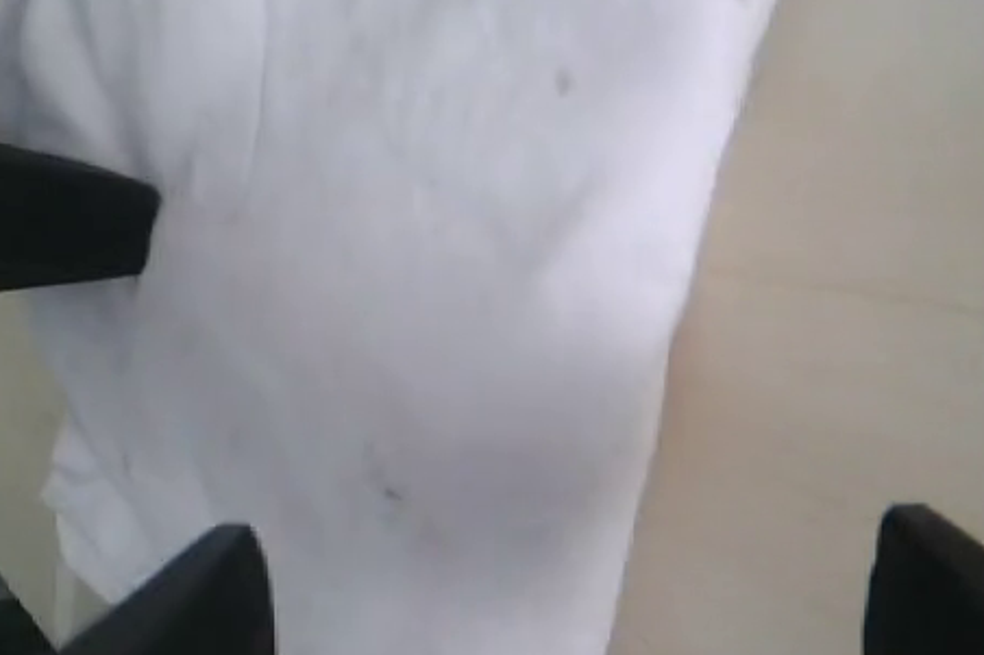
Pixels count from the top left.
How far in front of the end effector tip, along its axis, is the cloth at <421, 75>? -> approx. 0.099 m
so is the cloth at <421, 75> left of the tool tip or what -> yes
